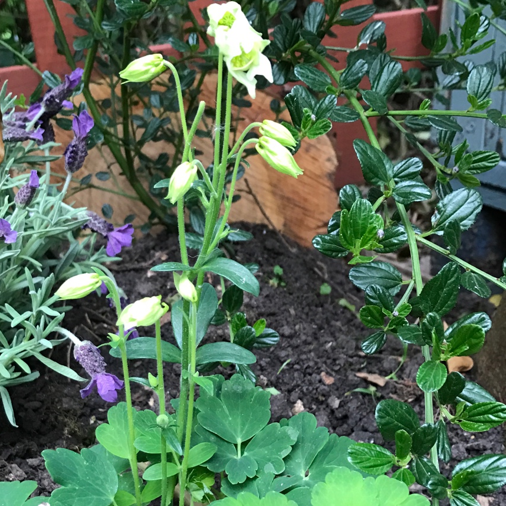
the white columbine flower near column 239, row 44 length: 44 millimetres
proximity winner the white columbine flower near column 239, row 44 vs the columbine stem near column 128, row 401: the white columbine flower
